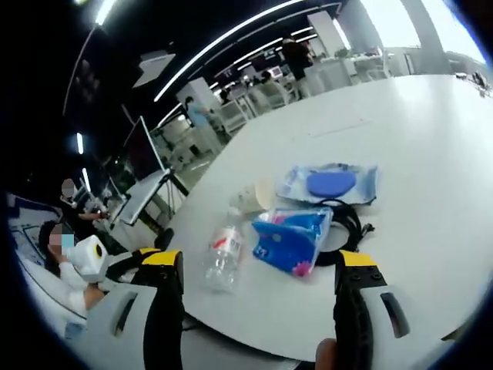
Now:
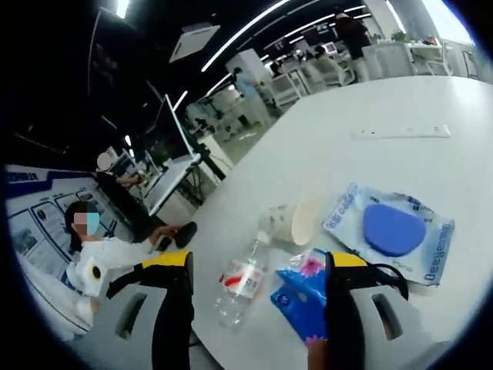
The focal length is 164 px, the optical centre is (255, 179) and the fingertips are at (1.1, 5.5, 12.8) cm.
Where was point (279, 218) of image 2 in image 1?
[245, 192]
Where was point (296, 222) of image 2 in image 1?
[258, 192]
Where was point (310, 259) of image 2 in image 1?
[276, 217]
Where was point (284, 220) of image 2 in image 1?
[249, 192]
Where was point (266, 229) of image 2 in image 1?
[236, 205]
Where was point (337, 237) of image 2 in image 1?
[290, 198]
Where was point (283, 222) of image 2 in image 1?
[248, 194]
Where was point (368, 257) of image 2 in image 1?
[315, 200]
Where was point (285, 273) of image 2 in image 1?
[259, 223]
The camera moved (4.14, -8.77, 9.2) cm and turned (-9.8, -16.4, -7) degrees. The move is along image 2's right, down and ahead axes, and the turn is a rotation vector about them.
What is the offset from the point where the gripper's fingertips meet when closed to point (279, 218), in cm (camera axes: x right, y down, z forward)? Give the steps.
Same point in image 1: (245, 192)
Lens distortion: small
With the camera's turn undone = (245, 192) rotated by (9.8, 16.4, 7) degrees = (293, 165)
Parallax in y = 165 - 218 = -53 px
Pixels from centre = 165 - 179 = -14 px
Depth = (focal length * move down - pixels from centre * move ahead) / parallax = (164 * (-8.77) - (-14) * 9.2) / (-53) = (-1438.28 - (-128.8)) / (-53) = -1309.48 / (-53) = 24.7 cm
Right of the camera: about 3.7 cm
Down from the camera: about 6.0 cm
From the fingertips = (right, down, depth) - fingertips = (3.7, 6.0, 24.7) - (1.1, 5.5, 12.8) = (2.6, 0.5, 11.9) cm
Would closing now pinch that exact spot? no
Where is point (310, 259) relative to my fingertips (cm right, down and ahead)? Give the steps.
Same point in image 1: (276, 217)
Lens distortion: too large to triangulate
Depth: about 20.7 cm
Right of the camera: about 7.9 cm
Down from the camera: about 11.5 cm
From the fingertips = (right, down, depth) - fingertips = (7.9, 11.5, 20.7) - (1.1, 5.5, 12.8) = (6.8, 6.0, 7.9) cm
Would closing now pinch that exact spot? no
